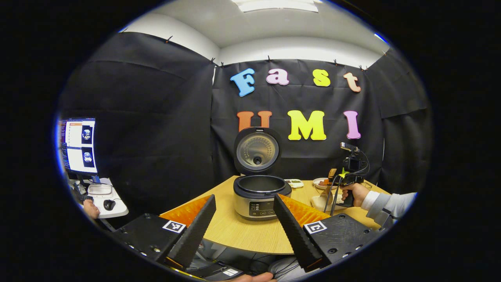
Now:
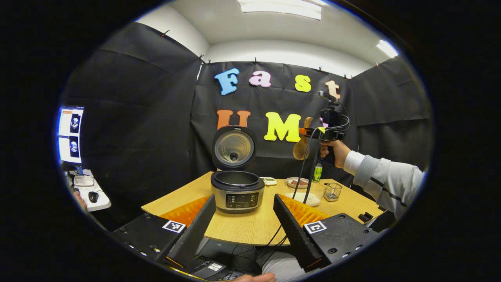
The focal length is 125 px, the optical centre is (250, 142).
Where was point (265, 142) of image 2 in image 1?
[290, 142]
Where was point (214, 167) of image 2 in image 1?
[237, 172]
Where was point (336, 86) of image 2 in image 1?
[355, 78]
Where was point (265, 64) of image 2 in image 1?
[280, 61]
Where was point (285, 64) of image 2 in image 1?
[300, 59]
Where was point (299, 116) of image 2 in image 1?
[322, 113]
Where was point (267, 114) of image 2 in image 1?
[289, 113]
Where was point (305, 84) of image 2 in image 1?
[323, 78]
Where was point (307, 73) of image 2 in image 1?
[323, 66]
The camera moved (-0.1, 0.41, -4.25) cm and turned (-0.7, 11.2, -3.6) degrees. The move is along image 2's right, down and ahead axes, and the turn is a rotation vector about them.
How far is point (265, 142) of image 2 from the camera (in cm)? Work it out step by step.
In image 1: (290, 142)
Lens distortion: small
With the camera's turn undone = (290, 142) rotated by (0.7, -11.2, 3.6) degrees = (264, 142)
Parallax in x = 264 - 265 = -1 px, too small to triangulate
Depth by eye ≈ 110.4 cm
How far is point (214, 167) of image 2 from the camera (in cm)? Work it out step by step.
In image 1: (237, 172)
Lens distortion: small
With the camera's turn undone = (237, 172) rotated by (0.7, -11.2, 3.6) degrees = (210, 170)
Parallax in x = 210 - 214 = -4 px, too small to triangulate
Depth by eye ≈ 110.6 cm
